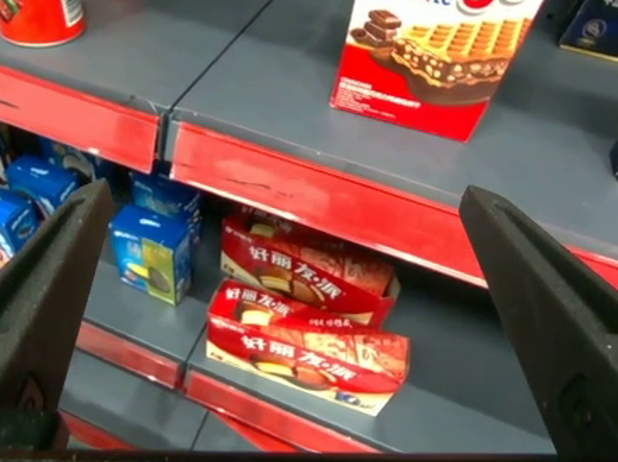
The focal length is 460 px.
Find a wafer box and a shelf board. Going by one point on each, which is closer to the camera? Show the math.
Wafer box: pixel (443, 10), depth ≈ 26.3 cm
Shelf board: pixel (360, 176), depth ≈ 29.5 cm
Depths: 26.3 < 29.5
Closer to the camera: wafer box
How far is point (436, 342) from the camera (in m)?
0.665
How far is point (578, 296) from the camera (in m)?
0.086
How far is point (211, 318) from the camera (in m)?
0.556
